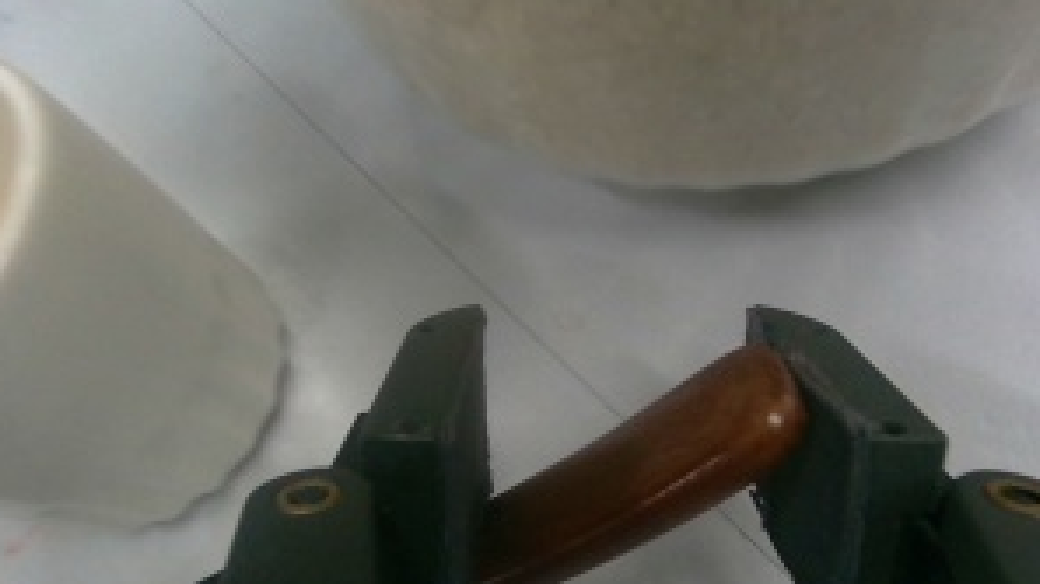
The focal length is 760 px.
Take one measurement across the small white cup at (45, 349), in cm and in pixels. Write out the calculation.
True size ≈ 6.5 cm
Edge pixels: (45, 92), (45, 508)
Size in the image = 508 − 92 = 416 px
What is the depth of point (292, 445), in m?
0.152
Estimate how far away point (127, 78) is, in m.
0.210
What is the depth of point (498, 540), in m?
0.090
